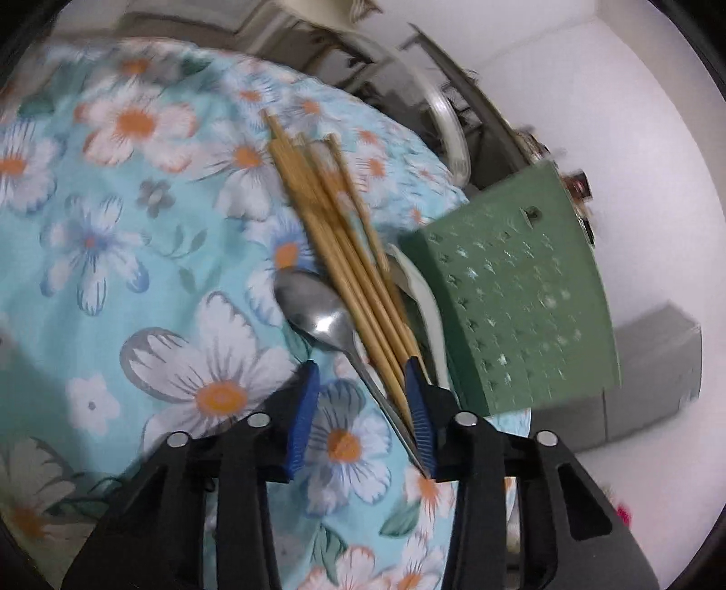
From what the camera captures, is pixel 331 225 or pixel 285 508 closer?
pixel 285 508

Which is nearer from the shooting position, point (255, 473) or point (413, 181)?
point (255, 473)

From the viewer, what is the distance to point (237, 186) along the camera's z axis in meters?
0.151

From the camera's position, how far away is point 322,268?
6.96 inches

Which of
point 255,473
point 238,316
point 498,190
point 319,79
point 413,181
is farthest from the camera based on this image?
point 319,79

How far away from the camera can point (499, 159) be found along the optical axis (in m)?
1.587

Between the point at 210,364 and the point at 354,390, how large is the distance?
0.274 feet

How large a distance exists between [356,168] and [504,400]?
9.65 inches

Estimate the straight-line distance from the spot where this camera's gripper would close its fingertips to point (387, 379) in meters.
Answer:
0.045

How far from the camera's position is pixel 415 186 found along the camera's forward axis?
1.137 ft

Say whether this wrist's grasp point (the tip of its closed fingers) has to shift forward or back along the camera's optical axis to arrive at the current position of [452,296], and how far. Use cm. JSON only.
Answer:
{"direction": "forward", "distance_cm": 7.3}

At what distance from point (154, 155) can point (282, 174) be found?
0.091 meters

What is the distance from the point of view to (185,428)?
0.301 feet

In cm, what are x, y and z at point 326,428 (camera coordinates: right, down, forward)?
(-1.8, 7.0, 14.0)

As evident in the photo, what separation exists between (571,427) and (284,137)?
2.180 m

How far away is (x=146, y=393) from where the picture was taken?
0.085 m

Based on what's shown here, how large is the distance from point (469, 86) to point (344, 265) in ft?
3.571

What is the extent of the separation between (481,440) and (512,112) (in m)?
2.535

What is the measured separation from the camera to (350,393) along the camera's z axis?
0.157 meters

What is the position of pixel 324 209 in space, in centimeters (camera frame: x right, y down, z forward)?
(-2.4, -6.2, 18.4)

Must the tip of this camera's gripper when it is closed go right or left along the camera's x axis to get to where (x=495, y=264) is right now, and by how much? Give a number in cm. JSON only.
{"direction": "right", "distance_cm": 9.4}

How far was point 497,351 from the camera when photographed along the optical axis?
0.188m

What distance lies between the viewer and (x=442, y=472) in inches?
2.69

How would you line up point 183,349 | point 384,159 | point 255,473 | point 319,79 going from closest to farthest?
1. point 255,473
2. point 183,349
3. point 384,159
4. point 319,79

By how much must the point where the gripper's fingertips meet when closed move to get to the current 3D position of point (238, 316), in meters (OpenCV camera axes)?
(-0.061, -0.028, 0.000)

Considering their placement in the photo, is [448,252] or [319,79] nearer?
[448,252]

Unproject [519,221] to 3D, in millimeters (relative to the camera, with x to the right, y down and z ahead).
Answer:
(107, -53, 160)
